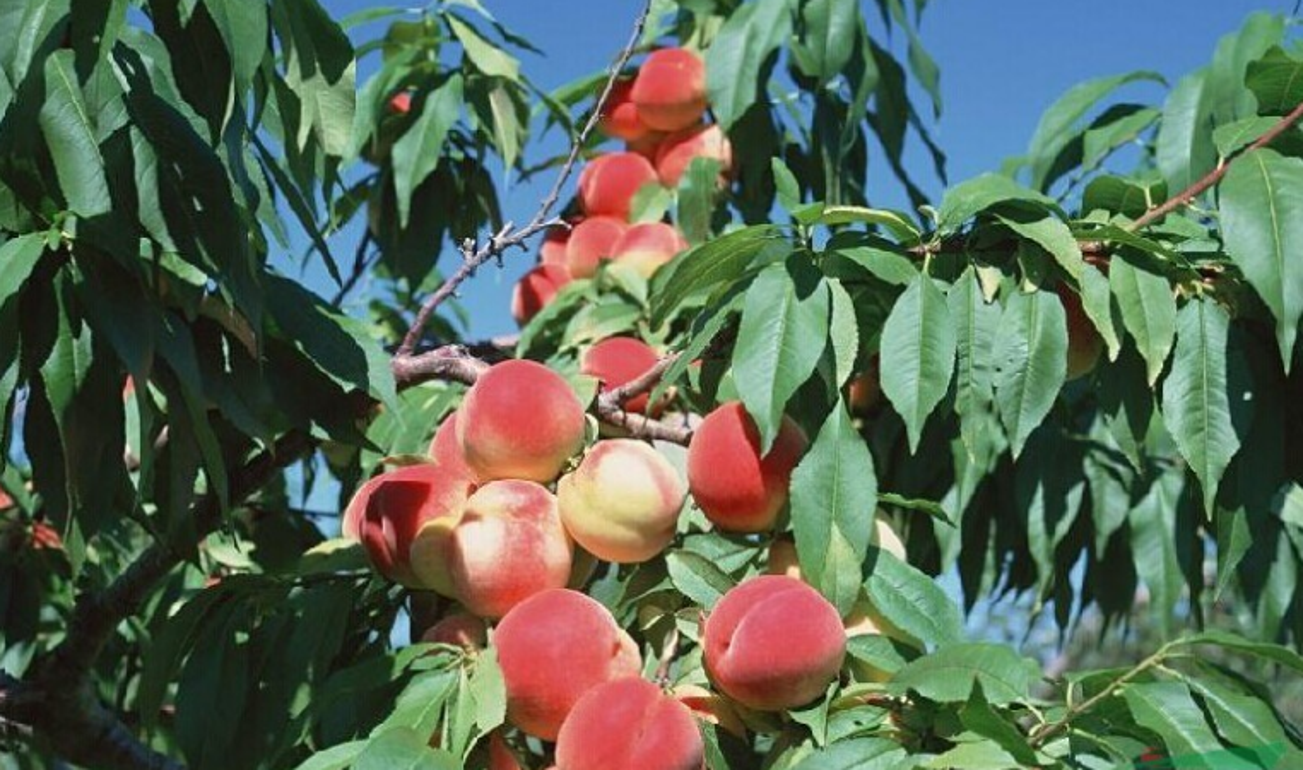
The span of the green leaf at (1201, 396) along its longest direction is 0.11 meters.
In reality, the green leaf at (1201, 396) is 0.03 meters wide.
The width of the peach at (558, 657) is 0.08 meters.
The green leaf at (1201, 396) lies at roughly 1.28 meters from the camera.
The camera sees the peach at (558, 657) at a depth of 1.25 meters.
